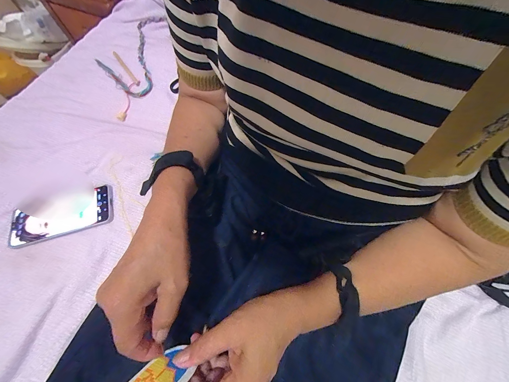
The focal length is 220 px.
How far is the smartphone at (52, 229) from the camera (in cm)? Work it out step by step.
Edge pixels: (9, 231), (113, 202)
Physical size across the view: about 19.0 cm
Size in pixels = sqrt((113 - 9)^2 + (231 - 202)^2) = 108 px
Distance from the camera = focal length * physical size / size in pixels = 220 * 19.0 / 108 = 38.7 cm
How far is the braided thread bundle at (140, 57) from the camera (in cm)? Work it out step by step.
Edge pixels: (103, 70), (166, 18)
Physical size across the view: about 20.8 cm
Size in pixels = sqrt((166 - 103)^2 + (70 - 18)^2) = 82 px
Distance from the camera = focal length * physical size / size in pixels = 220 * 20.8 / 82 = 55.8 cm
